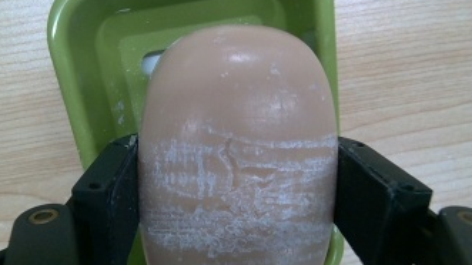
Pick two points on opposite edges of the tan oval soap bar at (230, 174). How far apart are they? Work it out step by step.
Physical size ~ 4.9 cm
Edge pixels: (140, 174), (335, 174)
Apparent size = 335 - 140 = 195 px
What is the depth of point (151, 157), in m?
0.075
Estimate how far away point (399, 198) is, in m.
0.064
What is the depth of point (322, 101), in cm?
7.6
